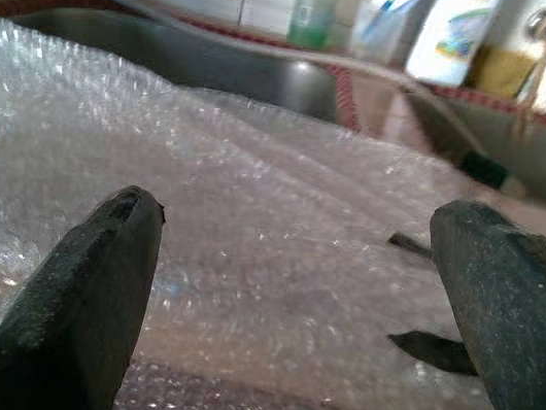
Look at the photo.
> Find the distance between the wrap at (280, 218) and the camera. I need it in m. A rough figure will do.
0.20 metres
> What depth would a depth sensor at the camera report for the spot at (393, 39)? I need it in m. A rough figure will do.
0.58 metres
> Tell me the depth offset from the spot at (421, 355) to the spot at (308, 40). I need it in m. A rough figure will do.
0.43 metres
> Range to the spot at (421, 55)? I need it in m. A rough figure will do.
0.59 metres
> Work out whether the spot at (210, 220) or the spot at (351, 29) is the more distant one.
The spot at (351, 29)
